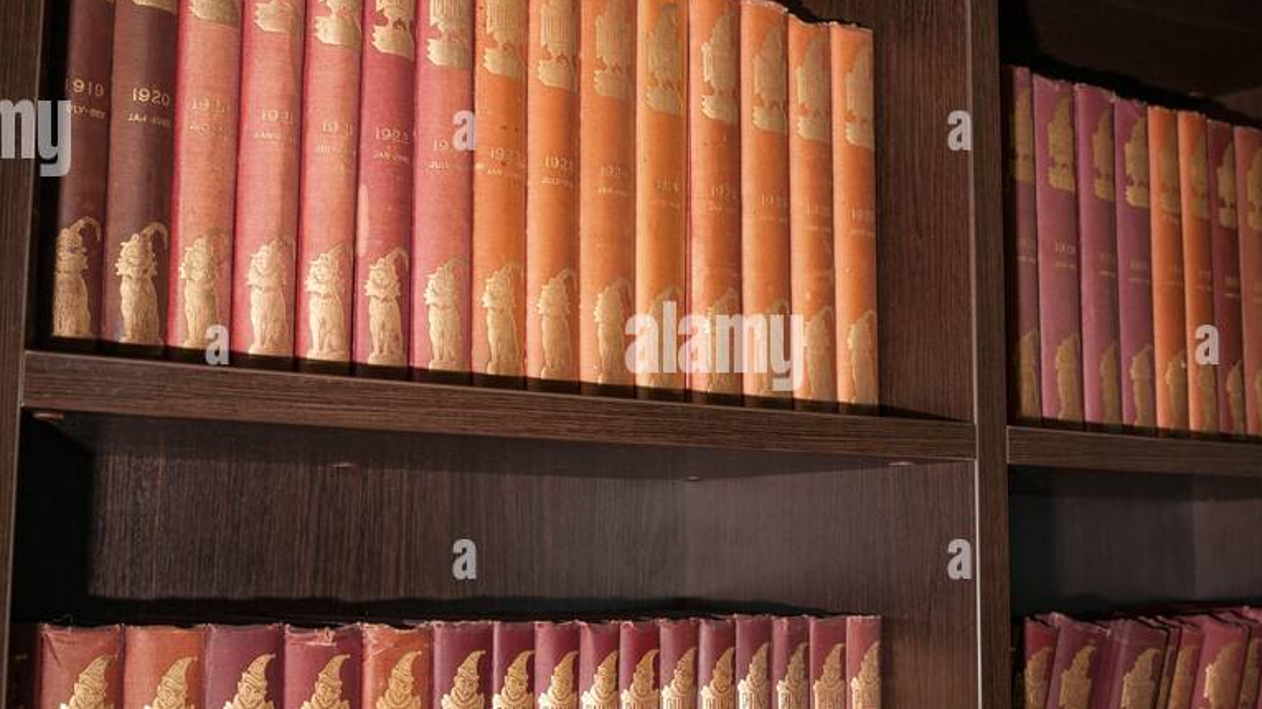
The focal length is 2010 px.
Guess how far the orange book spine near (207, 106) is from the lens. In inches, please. 43.5
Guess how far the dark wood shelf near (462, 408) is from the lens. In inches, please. 44.0
